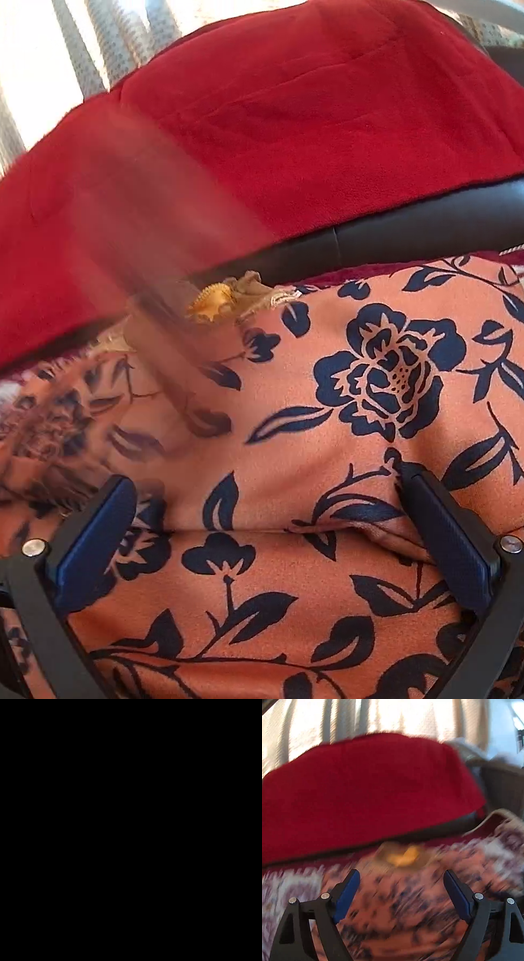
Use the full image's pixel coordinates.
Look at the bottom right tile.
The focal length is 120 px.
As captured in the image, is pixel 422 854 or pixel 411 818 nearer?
pixel 422 854

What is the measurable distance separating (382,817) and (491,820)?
0.518 meters

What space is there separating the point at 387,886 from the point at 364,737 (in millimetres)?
692

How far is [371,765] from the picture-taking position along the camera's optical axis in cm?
46.4

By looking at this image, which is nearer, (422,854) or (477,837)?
(422,854)

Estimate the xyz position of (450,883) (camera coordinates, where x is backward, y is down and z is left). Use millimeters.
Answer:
(-91, 45, -49)

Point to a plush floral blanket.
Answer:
(522, 852)

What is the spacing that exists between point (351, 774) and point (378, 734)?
306 millimetres

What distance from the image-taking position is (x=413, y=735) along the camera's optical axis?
0.549m

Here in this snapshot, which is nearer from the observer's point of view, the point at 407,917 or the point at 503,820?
the point at 407,917

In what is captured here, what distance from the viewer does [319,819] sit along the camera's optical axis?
413mm

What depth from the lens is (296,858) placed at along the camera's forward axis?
373mm

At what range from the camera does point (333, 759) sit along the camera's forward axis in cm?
44.9

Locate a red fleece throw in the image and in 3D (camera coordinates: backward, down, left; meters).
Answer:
(360, 789), at (-0.450, -0.155, 0.126)

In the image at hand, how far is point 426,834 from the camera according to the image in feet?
1.539

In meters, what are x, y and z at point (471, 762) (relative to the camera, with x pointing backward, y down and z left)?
(-0.743, -0.557, -0.613)

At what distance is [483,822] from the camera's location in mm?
503

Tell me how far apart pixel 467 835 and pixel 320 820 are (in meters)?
0.587

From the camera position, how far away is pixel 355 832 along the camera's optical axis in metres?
0.432
